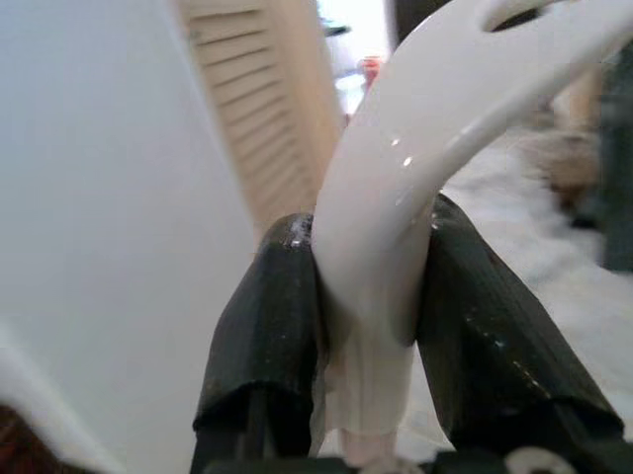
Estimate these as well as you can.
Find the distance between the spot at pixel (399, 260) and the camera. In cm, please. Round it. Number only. 6
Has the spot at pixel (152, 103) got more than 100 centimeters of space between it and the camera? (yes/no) no
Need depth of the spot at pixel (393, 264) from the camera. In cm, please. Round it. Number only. 6
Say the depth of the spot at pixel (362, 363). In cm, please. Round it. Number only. 8
